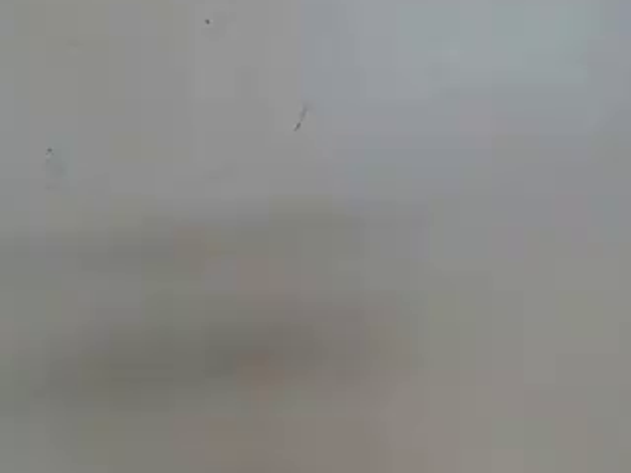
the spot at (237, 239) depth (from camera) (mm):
596
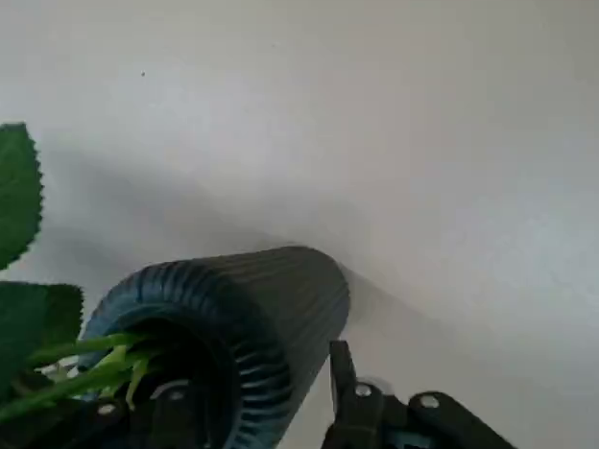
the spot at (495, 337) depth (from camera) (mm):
281
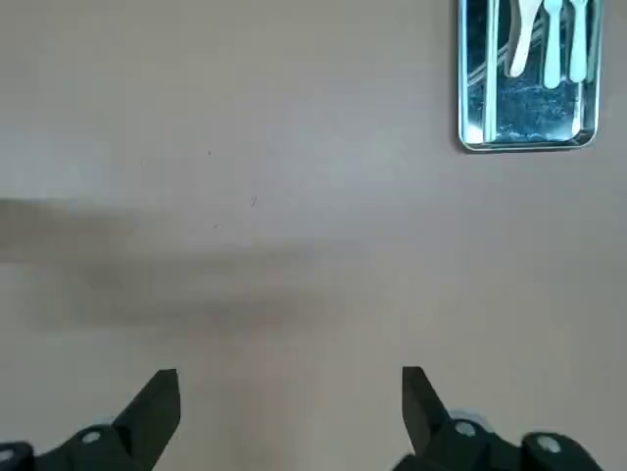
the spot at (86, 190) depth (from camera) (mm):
568
